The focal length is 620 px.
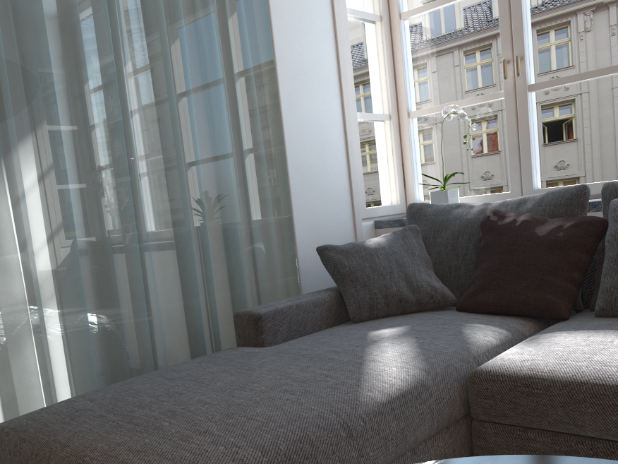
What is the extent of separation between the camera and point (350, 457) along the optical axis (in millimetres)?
1384

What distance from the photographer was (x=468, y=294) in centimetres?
244

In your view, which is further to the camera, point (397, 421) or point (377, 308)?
point (377, 308)

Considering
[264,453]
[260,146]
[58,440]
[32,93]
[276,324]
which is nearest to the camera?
[264,453]

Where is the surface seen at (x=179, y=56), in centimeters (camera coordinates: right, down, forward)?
(-51, -69, 254)

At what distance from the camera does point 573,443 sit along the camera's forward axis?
1570mm

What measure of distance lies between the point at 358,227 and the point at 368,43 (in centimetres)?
3698

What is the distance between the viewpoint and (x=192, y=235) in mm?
2525

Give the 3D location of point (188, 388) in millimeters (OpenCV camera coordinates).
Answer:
(-343, 443, 1738)

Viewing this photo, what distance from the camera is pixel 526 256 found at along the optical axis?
2.33 m

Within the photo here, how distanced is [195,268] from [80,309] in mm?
521

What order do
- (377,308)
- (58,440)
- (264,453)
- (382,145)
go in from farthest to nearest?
(382,145) → (377,308) → (58,440) → (264,453)

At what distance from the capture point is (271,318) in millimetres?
2319

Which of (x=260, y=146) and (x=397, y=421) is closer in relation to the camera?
(x=397, y=421)

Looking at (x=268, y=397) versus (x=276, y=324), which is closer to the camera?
(x=268, y=397)

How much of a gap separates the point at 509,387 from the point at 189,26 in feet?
6.07

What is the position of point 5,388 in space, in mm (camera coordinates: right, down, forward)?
(-970, 498, 1940)

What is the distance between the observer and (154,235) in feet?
7.84

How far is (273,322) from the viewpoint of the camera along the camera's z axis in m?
2.32

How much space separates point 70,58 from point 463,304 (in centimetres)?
169

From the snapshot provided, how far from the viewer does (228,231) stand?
105 inches

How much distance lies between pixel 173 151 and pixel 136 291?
22.5 inches

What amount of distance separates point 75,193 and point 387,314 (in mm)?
1269
